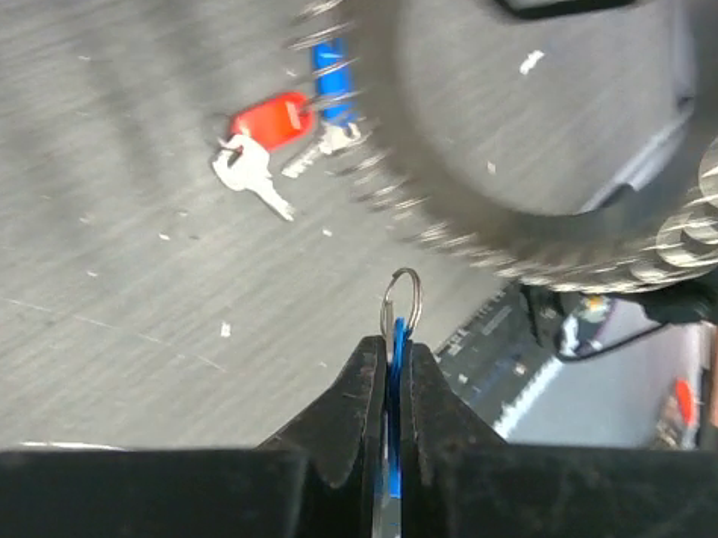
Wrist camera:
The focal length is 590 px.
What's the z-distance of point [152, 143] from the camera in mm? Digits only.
265
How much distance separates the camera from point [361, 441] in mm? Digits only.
82
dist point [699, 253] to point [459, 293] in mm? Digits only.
285
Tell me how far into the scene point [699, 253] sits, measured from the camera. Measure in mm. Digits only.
151
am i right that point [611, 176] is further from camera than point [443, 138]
yes
